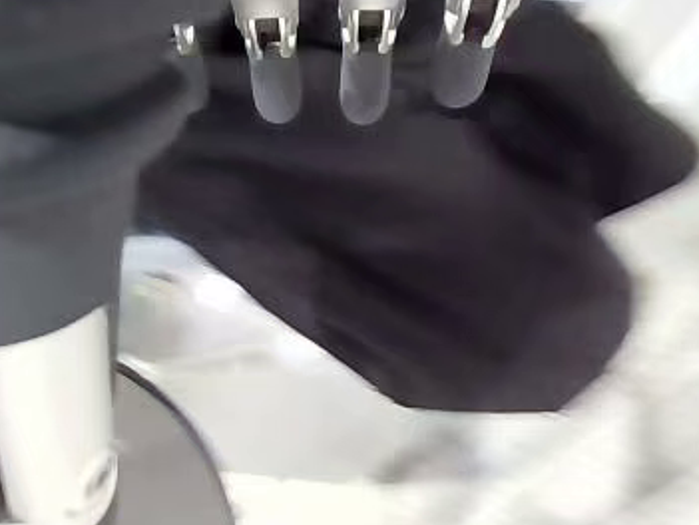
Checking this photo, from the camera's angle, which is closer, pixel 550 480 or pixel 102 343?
pixel 102 343

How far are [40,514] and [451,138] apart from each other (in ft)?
0.558

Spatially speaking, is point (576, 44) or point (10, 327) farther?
point (576, 44)

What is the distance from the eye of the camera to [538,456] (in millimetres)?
456

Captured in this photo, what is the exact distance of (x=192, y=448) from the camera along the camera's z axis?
23.5 cm

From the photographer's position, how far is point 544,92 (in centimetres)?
24.7

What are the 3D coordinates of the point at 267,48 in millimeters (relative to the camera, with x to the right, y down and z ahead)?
(-19, -50, 146)

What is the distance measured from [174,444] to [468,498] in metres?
0.303

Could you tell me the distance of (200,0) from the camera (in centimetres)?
6.4

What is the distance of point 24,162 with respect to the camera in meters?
0.058

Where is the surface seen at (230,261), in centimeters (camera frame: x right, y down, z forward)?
(-4.2, -0.1, 21.6)

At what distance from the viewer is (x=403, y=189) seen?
21.9 cm

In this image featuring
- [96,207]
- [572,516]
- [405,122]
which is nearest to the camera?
[96,207]

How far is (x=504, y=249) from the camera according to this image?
10.72 inches

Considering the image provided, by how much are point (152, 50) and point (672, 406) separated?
443mm

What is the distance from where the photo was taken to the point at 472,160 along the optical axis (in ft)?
0.744

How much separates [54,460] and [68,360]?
0.083ft

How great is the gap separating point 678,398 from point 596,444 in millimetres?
60

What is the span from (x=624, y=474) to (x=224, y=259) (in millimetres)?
336

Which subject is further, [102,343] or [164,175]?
[164,175]

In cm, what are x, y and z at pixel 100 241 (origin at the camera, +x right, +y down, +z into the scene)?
(-3.2, -0.3, 7.7)

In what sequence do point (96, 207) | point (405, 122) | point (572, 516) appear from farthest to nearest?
point (572, 516) → point (405, 122) → point (96, 207)

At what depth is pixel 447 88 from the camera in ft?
0.542
